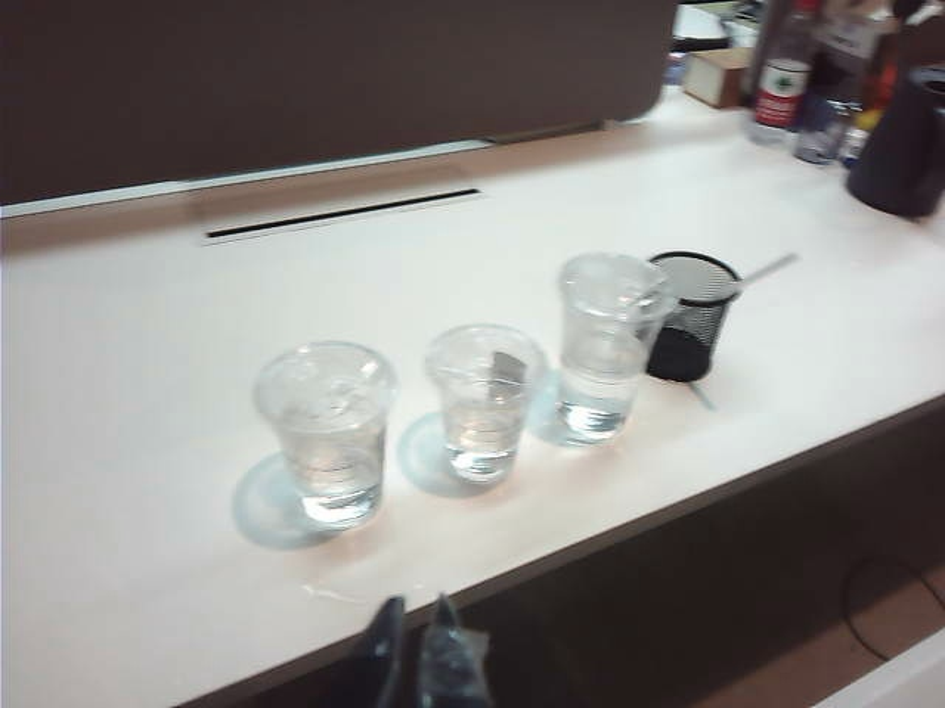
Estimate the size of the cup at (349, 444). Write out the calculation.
Real size ≈ 13.7 cm
Endpoints: (304, 344), (377, 503)
Size in the image = √((377 − 304)² + (503 − 344)²) = 175 px
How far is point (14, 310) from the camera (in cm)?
71.1
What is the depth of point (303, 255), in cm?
82.0
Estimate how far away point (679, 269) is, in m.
0.656
